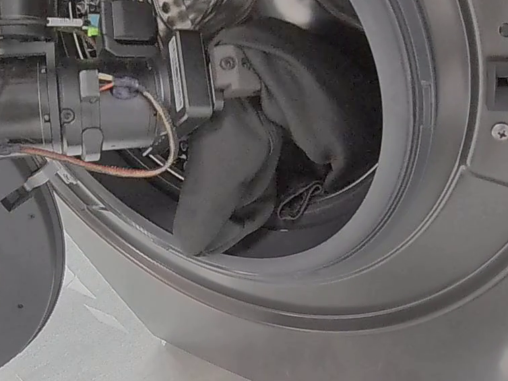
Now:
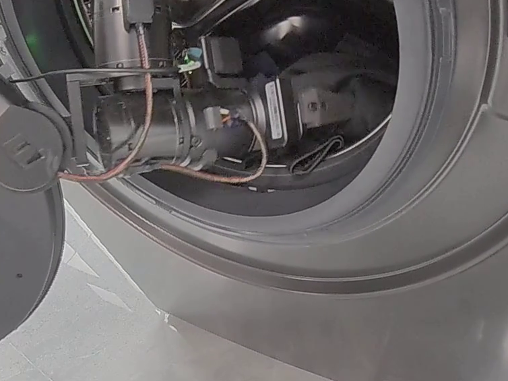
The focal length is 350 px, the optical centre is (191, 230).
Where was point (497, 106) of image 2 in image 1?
[475, 167]
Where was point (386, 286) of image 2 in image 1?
[374, 324]
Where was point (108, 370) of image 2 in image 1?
out of view
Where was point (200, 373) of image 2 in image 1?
out of view
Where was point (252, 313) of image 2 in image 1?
[247, 345]
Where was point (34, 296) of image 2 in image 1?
[34, 325]
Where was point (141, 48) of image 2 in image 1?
moved
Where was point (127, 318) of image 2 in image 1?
[125, 345]
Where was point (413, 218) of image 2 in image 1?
[398, 263]
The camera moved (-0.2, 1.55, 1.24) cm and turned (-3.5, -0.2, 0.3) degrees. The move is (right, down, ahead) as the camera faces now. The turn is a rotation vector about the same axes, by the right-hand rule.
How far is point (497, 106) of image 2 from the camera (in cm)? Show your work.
Same point in image 1: (475, 167)
Lens distortion: too large to triangulate
Depth ≈ 11.6 cm
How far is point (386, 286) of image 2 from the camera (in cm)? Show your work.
Same point in image 1: (374, 324)
Lens distortion: too large to triangulate
Depth ≈ 24.6 cm
